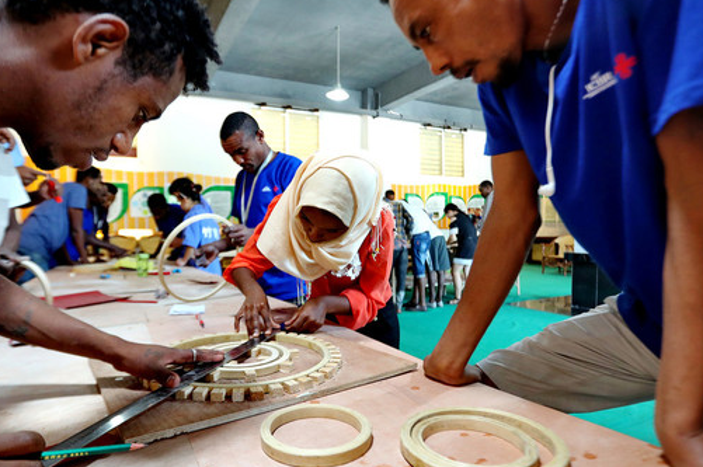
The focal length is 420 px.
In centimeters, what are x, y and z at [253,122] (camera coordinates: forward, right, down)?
(339, -81, -90)

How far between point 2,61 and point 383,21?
319 inches

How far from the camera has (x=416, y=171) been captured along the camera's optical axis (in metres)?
13.0

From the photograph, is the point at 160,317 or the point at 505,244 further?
the point at 160,317

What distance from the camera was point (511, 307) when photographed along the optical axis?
7.46 metres

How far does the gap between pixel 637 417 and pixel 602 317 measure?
2.76 m

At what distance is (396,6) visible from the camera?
1.10 meters

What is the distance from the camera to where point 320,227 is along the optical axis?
2.05 meters

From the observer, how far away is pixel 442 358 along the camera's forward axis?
127cm

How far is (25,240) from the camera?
4043mm

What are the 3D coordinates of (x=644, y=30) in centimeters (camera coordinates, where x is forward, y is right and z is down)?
(83, 53, -37)

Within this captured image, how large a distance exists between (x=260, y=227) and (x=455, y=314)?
4.85 ft

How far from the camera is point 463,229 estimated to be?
28.6 ft

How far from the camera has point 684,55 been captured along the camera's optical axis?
2.41 ft

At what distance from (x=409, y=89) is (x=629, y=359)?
33.6 feet

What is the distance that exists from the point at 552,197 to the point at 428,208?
1209cm

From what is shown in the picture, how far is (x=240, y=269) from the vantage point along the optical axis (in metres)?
2.34

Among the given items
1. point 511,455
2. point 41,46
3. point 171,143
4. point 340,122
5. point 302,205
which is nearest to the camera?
point 41,46

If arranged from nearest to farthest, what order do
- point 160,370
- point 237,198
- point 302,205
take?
point 160,370
point 302,205
point 237,198

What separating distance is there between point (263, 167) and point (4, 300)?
235 centimetres

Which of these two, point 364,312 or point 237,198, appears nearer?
point 364,312

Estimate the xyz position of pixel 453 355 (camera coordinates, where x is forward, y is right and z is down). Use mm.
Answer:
(1264, 291, 355)

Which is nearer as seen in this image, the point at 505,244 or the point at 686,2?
the point at 686,2
